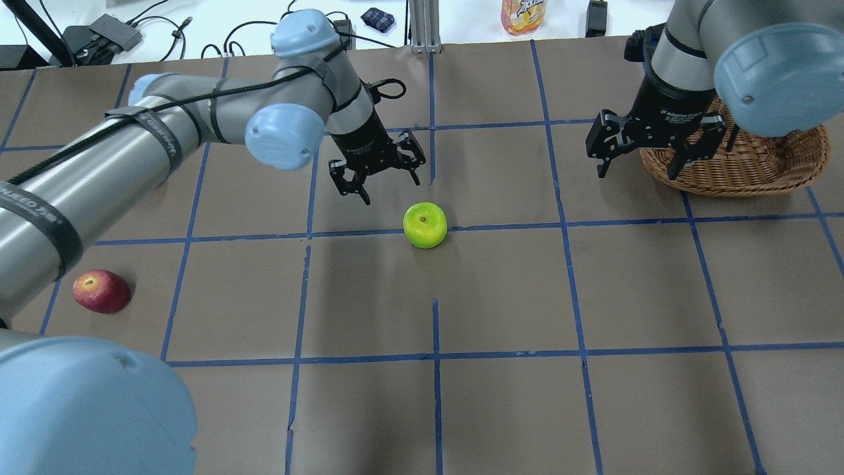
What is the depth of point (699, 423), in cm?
72.3
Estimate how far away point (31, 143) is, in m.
1.034
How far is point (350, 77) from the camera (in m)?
0.589
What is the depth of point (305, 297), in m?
0.842
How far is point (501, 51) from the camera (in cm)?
105.6
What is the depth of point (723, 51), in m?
0.345
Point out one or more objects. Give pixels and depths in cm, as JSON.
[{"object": "aluminium frame post", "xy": [424, 24], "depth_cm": 99.5}, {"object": "black power adapter", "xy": [597, 11], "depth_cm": 117.4}]
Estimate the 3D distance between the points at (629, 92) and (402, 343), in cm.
71.7
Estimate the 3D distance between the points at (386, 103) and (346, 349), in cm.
54.0
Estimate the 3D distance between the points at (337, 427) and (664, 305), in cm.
59.3
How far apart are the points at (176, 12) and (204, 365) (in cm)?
103.5
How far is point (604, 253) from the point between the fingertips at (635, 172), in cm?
25.2
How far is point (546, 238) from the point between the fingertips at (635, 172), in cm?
26.1
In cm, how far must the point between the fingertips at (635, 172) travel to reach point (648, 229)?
27.9
